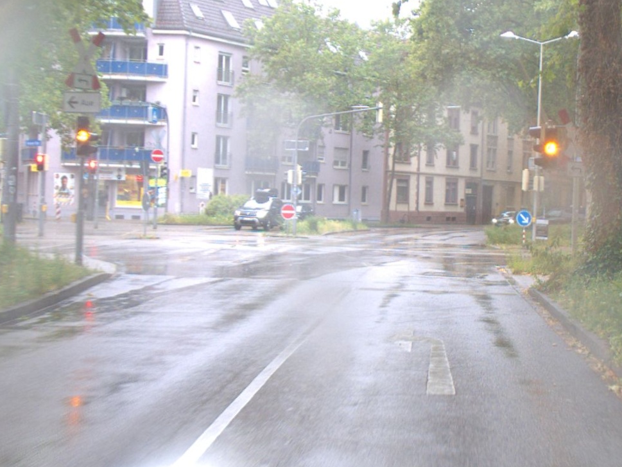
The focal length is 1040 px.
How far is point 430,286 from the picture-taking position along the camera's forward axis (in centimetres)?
1958

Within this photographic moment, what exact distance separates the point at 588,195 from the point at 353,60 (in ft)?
166

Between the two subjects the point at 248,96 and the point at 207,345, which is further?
the point at 248,96

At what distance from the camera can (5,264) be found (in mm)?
17025

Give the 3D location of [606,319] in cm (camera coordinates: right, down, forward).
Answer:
(357, 100, 1235)

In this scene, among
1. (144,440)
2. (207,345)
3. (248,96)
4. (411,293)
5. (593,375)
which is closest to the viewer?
(144,440)

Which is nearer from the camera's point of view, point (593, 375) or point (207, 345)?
point (593, 375)

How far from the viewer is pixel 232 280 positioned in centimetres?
4523

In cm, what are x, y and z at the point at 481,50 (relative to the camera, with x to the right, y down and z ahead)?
(800, -820, 4810)

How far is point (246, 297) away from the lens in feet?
148

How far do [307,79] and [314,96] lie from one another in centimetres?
118

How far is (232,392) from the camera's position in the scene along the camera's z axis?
8680mm

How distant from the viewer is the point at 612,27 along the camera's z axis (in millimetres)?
16538

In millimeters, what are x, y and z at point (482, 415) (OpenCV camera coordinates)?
(1279, 1300, 7714)

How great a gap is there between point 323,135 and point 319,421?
6141 centimetres

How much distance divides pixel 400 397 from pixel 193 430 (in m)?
1.98

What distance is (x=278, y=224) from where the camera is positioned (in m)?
45.5

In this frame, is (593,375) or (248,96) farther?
(248,96)

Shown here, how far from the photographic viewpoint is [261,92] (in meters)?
68.1

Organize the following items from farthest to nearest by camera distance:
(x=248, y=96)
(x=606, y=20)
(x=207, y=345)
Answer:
(x=248, y=96)
(x=606, y=20)
(x=207, y=345)

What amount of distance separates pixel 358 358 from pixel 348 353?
31 cm

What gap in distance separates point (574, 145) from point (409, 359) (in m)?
12.2

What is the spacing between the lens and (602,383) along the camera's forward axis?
927cm
